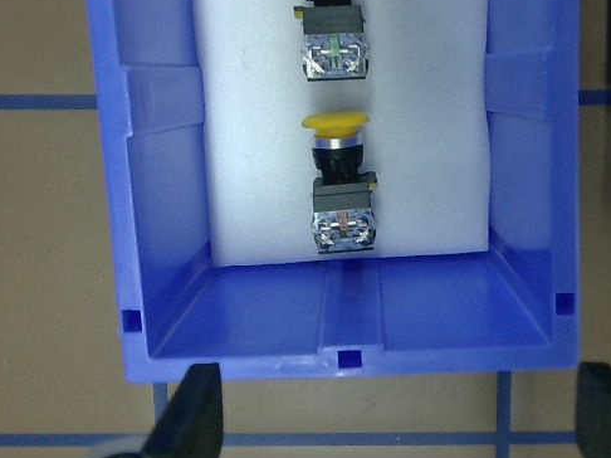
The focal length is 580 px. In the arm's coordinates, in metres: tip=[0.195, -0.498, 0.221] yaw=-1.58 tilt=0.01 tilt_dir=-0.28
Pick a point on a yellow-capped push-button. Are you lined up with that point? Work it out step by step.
Yellow-capped push-button: pixel (342, 189)
Going straight down, the gripper lands at: (381, 225)
Error right in the picture ≈ -0.021 m
Error up in the picture ≈ 0.028 m
Picture right, in the arm's axes = (cos(yaw), sin(yaw)) = (cos(-1.58), sin(-1.58)) = (-0.009, -1.000)
Picture up, in the arm's axes = (-sin(yaw), cos(yaw)) = (1.000, -0.009)
Move = error right × picture right + error up × picture up = -0.021 × (-0.009, -1.000) + 0.028 × (1.000, -0.009) = (0.028, 0.021) m
Goal = tip + move = (0.195, -0.498) + (0.028, 0.021) = (0.223, -0.477) m
Distance to move = √(0.028² + 0.021²) = 0.035 m
Lined up (within 0.02 m)? 0.035 ≥ 0.02, so no
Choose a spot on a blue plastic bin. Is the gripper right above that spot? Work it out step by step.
Blue plastic bin: pixel (532, 87)
Going straight down, the gripper lands at: (381, 225)
Error right in the picture ≈ 0.066 m
Error up in the picture ≈ 0.080 m
Picture right, in the arm's axes = (cos(yaw), sin(yaw)) = (cos(-1.58), sin(-1.58)) = (-0.009, -1.000)
Picture up, in the arm's axes = (-sin(yaw), cos(yaw)) = (1.000, -0.009)
Move = error right × picture right + error up × picture up = 0.066 × (-0.009, -1.000) + 0.080 × (1.000, -0.009) = (0.079, -0.067) m
Goal = tip + move = (0.195, -0.498) + (0.079, -0.067) = (0.274, -0.565) m
Distance to move = √(0.079² + (-0.067)²) = 0.104 m
Lined up (within 0.02 m)? 0.104 ≥ 0.02, so no
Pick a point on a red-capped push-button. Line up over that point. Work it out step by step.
Red-capped push-button: pixel (330, 18)
Going straight down, the gripper lands at: (381, 225)
Error right in the picture ≈ -0.026 m
Error up in the picture ≈ 0.120 m
Picture right, in the arm's axes = (cos(yaw), sin(yaw)) = (cos(-1.58), sin(-1.58)) = (-0.009, -1.000)
Picture up, in the arm's axes = (-sin(yaw), cos(yaw)) = (1.000, -0.009)
Move = error right × picture right + error up × picture up = -0.026 × (-0.009, -1.000) + 0.120 × (1.000, -0.009) = (0.120, 0.025) m
Goal = tip + move = (0.195, -0.498) + (0.120, 0.025) = (0.315, -0.473) m
Distance to move = √(0.120² + 0.025²) = 0.123 m
Lined up already (within 0.02 m)? 0.123 ≥ 0.02, so no
